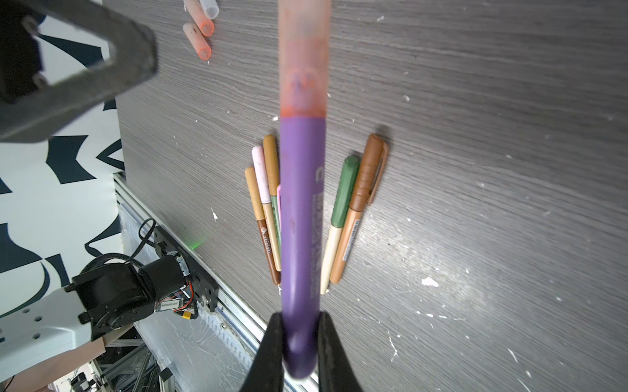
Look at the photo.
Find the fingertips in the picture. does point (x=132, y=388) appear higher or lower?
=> In the picture, point (x=132, y=388) appears lower than the fingertips.
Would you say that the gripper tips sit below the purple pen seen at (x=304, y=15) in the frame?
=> Yes.
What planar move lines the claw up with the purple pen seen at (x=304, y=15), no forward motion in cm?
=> Shift it 0.1 cm to the left and 10.2 cm up.
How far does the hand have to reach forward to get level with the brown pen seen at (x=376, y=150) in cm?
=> 9.9 cm ahead.
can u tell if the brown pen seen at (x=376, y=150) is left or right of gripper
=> right
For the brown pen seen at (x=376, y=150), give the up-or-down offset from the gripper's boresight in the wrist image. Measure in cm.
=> Offset is 4.4 cm up.
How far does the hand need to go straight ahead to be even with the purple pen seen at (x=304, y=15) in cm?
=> Roughly 0.8 cm ahead of the tips.
